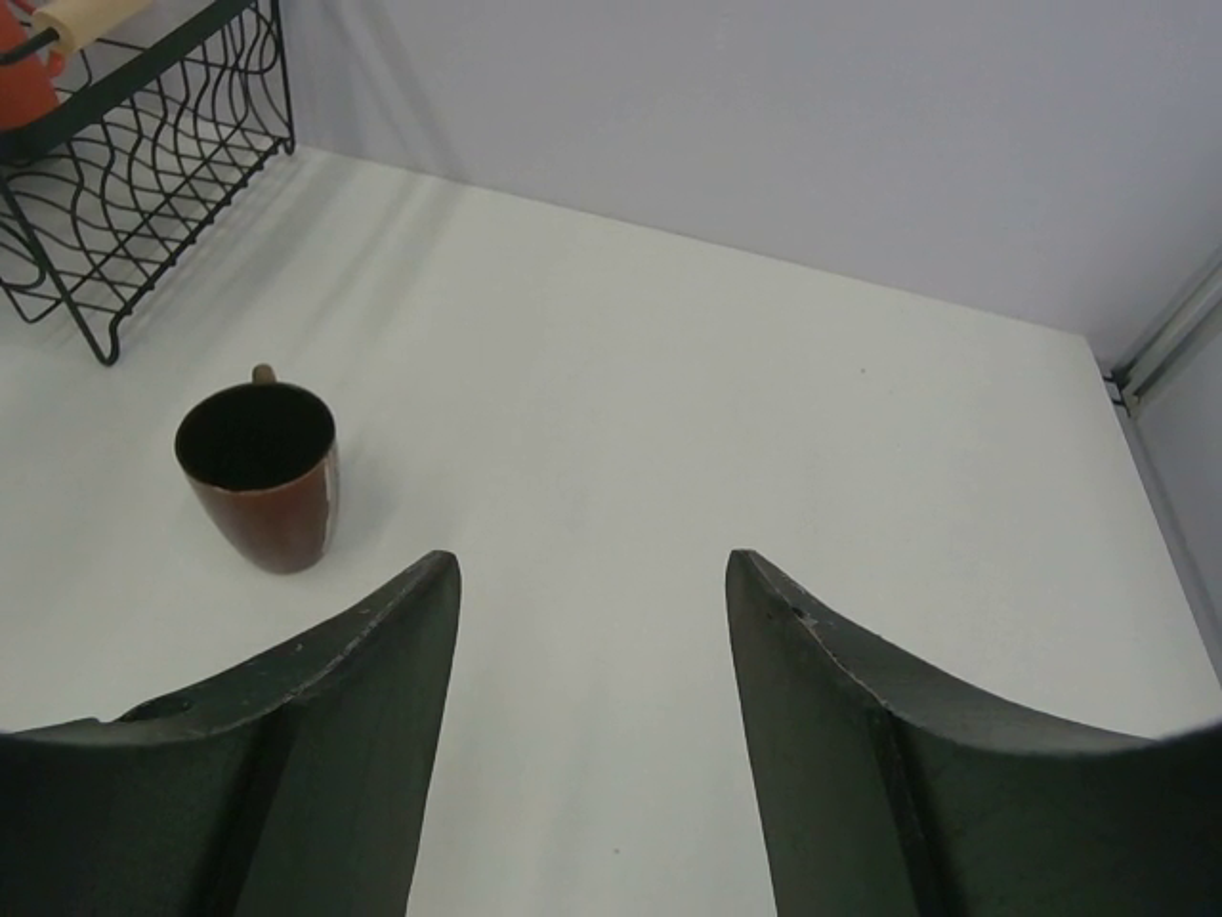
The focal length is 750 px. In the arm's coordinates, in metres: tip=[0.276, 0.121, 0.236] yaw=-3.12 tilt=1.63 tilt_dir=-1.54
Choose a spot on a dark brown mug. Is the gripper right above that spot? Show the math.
Dark brown mug: at (256, 453)
Going straight down, the gripper lands at: (524, 877)
Offset right in the image ≈ -0.148 m
Offset up in the image ≈ 0.169 m
Image right, in the arm's axes = (cos(yaw), sin(yaw)) = (cos(-3.12), sin(-3.12)) = (-1.000, -0.022)
Image up, in the arm's axes = (-sin(yaw), cos(yaw)) = (0.022, -1.000)
Move = offset right × image right + offset up × image up = -0.148 × (-1.000, -0.022) + 0.169 × (0.022, -1.000) = (0.152, -0.166) m
Goal = tip + move = (0.276, 0.121) + (0.152, -0.166) = (0.428, -0.045) m
Distance to move = √(0.152² + (-0.166)²) = 0.225 m
Lined up (within 0.02 m)? 0.225 ≥ 0.02, so no
